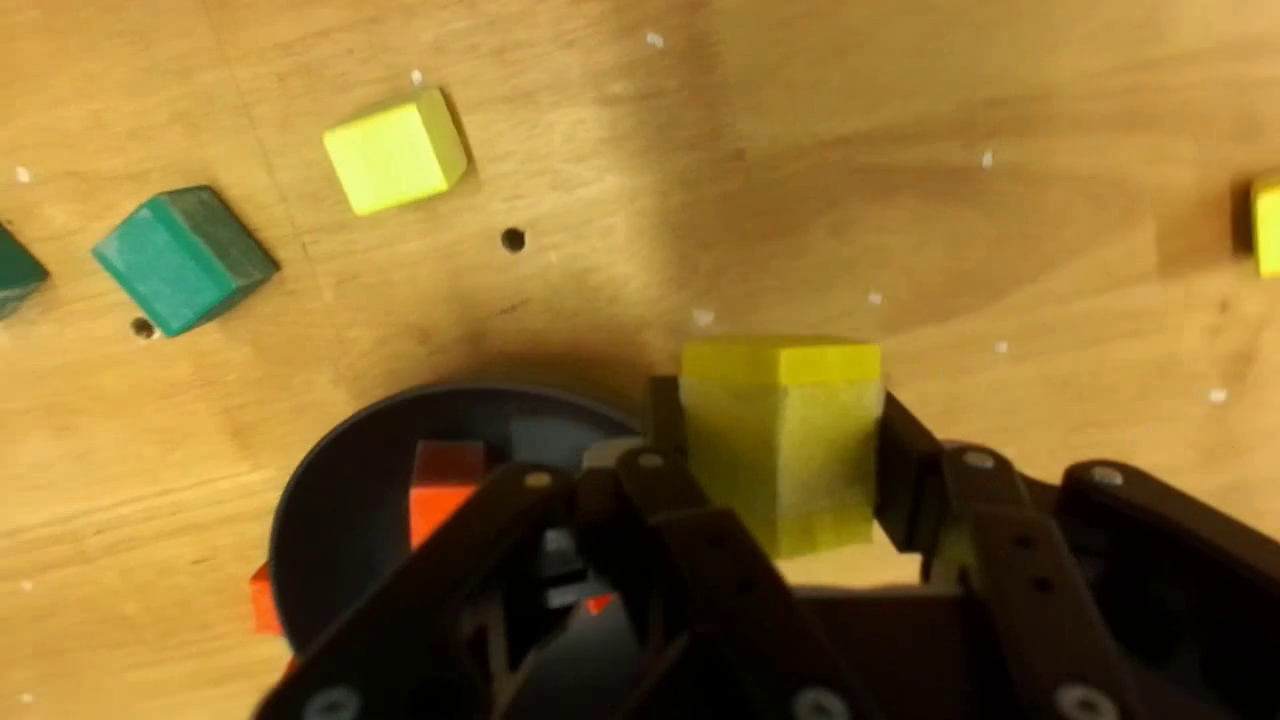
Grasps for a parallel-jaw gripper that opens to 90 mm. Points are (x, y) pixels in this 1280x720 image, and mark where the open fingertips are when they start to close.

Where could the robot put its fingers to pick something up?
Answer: [[151, 150], [242, 354]]

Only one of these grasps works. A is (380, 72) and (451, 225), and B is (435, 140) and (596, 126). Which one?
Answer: A

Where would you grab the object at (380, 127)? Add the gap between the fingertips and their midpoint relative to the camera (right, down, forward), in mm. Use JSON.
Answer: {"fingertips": [[331, 172], [497, 140]], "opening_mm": 62, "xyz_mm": [-81, -73, 257]}

